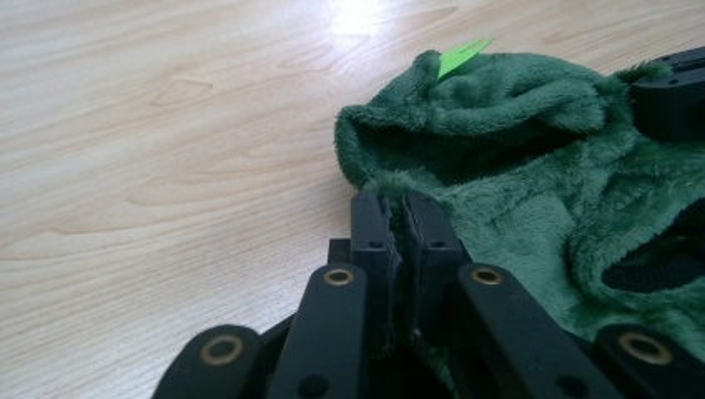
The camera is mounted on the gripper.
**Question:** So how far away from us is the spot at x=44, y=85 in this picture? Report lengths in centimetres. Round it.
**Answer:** 18

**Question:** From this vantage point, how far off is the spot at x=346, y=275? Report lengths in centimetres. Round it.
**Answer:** 7

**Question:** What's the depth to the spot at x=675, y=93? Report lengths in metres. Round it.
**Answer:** 0.12

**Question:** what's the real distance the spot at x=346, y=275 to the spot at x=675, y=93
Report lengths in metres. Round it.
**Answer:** 0.13

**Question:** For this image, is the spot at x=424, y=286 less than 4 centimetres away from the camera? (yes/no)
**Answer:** no

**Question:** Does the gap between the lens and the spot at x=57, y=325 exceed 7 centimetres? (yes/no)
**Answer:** yes

